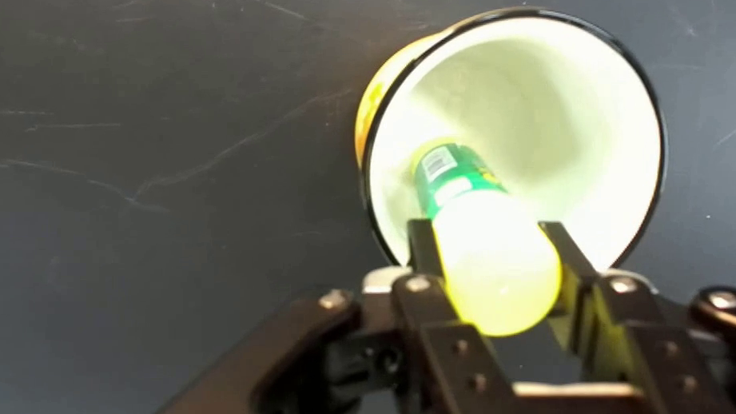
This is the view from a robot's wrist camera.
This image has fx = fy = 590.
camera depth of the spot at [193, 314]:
27.0 cm
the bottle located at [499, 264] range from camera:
14.9 cm
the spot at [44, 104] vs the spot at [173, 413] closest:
the spot at [173, 413]
